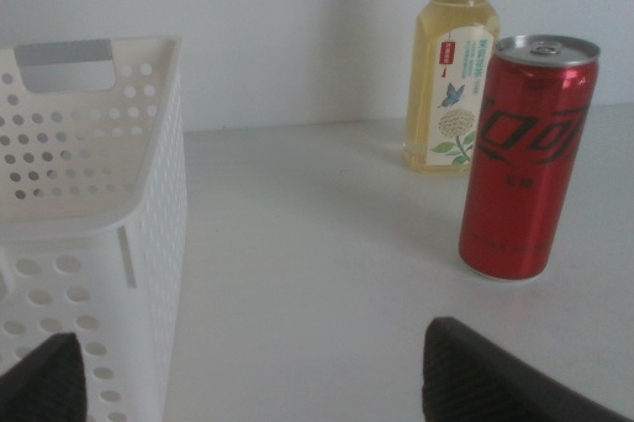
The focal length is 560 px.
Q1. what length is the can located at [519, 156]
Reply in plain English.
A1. The true length of the can located at [519, 156], not its pixel size, is 15 centimetres.

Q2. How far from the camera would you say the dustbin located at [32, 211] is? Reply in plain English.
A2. From the lens, the dustbin located at [32, 211] is about 48 centimetres away.

